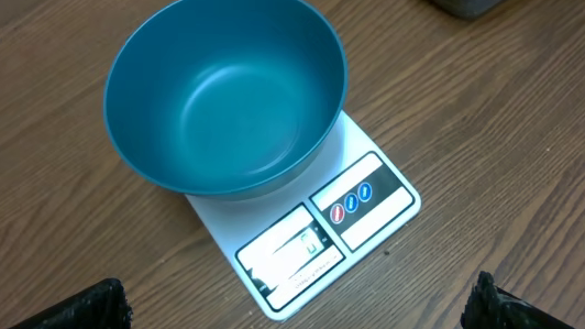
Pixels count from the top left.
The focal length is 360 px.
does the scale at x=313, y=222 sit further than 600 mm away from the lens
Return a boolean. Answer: False
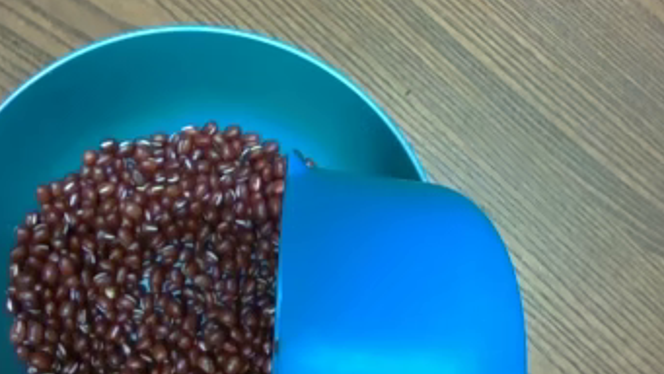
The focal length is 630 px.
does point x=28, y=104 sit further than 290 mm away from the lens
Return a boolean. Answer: False
